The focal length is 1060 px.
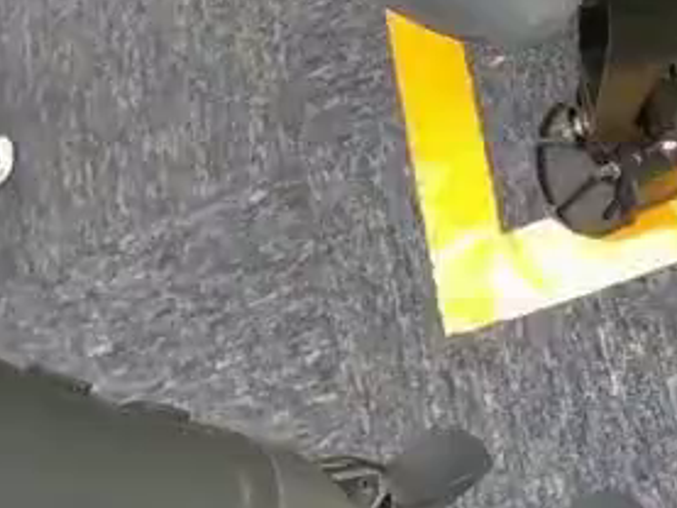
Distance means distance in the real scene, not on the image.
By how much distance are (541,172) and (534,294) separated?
0.287 ft

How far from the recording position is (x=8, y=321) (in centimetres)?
106.8

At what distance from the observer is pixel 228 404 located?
89.9 cm

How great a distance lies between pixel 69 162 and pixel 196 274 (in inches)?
7.77

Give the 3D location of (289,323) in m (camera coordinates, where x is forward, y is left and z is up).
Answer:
(0.876, 0.033, -0.055)

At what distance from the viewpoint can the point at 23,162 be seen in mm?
1095

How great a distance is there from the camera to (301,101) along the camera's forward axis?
2.974ft

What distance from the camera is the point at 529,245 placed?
2.466ft

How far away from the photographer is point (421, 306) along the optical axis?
0.801m

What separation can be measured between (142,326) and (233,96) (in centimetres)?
21.1

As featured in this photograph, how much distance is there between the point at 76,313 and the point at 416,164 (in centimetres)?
36.2

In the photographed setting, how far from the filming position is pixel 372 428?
2.655 feet

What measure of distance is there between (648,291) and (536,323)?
87 millimetres

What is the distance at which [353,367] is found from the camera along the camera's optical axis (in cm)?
83.1

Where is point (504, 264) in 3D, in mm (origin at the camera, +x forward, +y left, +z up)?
(763, -121, -8)

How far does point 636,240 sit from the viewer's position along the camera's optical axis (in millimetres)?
700

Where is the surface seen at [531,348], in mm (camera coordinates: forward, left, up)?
(738, -136, -67)

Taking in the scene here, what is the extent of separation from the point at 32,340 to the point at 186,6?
0.331 m
